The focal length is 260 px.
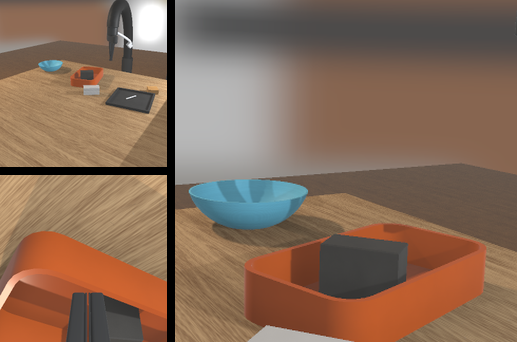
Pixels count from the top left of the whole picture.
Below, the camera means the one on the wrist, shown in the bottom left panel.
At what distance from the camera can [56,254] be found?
21.6 cm

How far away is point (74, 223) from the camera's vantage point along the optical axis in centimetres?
23.0

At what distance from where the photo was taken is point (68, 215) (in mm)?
224

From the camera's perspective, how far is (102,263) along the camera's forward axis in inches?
9.48

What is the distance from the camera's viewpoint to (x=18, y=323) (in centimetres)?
31.8

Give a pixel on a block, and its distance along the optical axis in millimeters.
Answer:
[123, 330], 255 millimeters

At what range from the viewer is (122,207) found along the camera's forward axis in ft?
0.714

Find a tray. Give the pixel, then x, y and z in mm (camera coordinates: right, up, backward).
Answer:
(90, 267), at (6, -8, -227)

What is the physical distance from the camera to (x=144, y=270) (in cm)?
27.0
